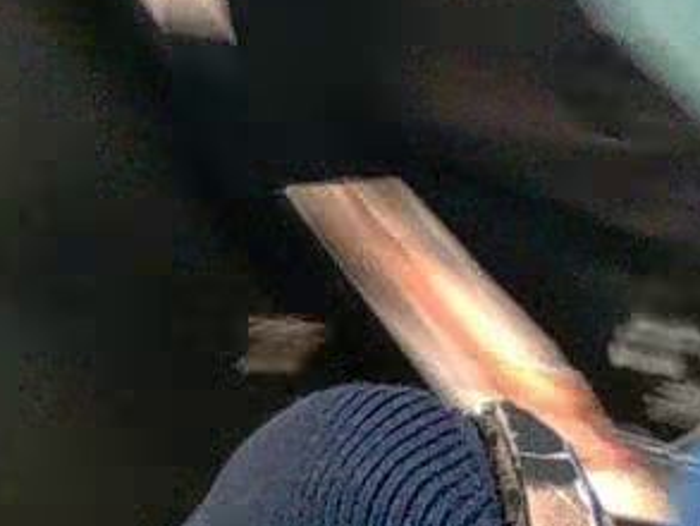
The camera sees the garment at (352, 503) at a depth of 8.0 cm.
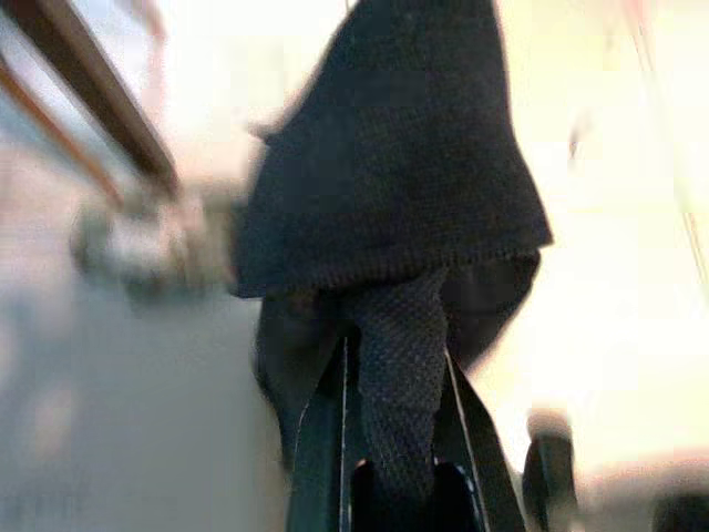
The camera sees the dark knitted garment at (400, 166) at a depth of 7.4 cm.
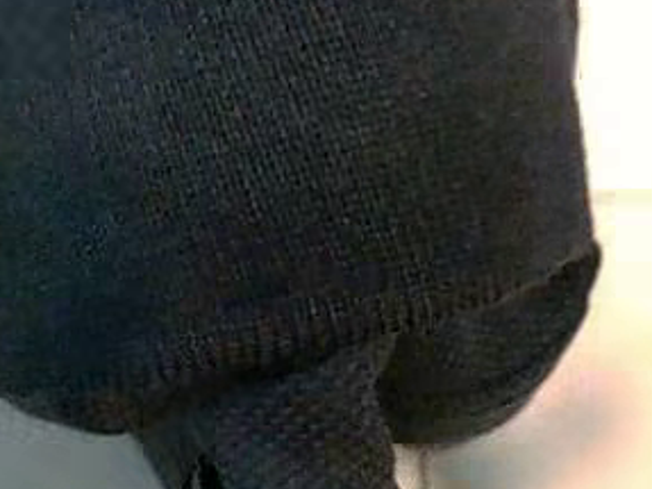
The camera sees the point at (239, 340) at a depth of 7.3 cm.
